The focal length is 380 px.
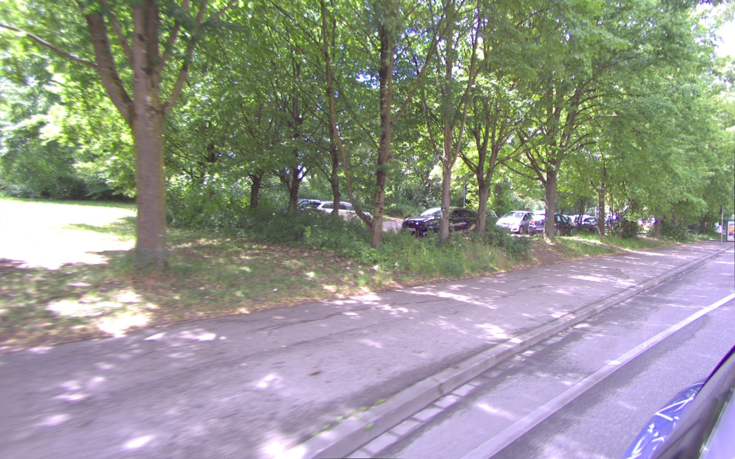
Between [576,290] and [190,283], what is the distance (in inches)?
299

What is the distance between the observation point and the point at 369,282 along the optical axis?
7.36 m

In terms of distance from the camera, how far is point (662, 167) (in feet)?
50.2

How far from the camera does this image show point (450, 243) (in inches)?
444

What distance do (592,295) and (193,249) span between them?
865cm

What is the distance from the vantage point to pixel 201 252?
847 cm

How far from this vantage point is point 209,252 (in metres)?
8.61

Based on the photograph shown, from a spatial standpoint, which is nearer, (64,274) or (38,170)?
(64,274)

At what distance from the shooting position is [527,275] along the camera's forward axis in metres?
9.59

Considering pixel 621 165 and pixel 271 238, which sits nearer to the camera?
pixel 271 238

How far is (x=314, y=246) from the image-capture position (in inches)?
390

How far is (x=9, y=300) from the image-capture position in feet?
15.3

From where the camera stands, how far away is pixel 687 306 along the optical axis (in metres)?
7.21

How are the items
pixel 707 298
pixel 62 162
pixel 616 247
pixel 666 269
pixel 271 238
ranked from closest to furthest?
pixel 707 298, pixel 271 238, pixel 666 269, pixel 616 247, pixel 62 162

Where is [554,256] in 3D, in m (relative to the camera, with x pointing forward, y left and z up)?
(13.82, -6.96, -1.10)

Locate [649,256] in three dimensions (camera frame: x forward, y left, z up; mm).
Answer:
(16822, -12720, -1326)

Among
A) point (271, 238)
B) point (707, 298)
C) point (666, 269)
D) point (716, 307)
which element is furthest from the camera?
point (666, 269)

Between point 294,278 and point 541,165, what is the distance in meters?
17.2

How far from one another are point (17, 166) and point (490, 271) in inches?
1606

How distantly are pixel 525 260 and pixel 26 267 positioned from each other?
1218 centimetres

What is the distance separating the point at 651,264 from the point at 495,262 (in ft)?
23.3

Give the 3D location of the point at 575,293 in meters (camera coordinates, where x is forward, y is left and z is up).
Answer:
(7.64, -4.27, -1.33)
